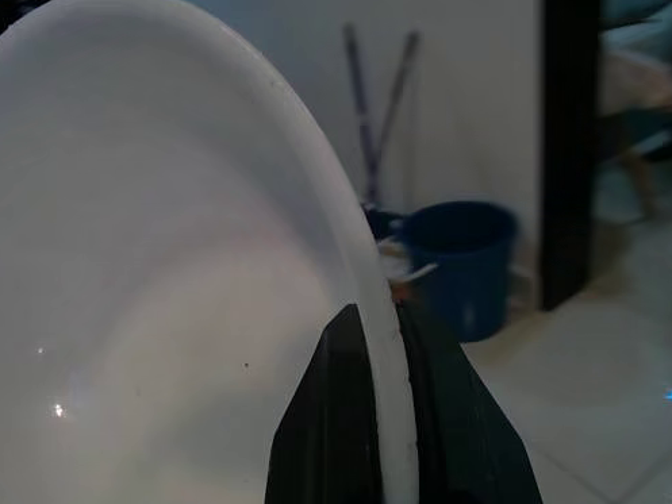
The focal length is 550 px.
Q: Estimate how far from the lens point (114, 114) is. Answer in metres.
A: approx. 0.12 m
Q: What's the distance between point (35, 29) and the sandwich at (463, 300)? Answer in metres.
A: no sandwich visible
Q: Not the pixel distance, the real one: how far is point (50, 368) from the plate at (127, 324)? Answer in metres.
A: approx. 0.03 m
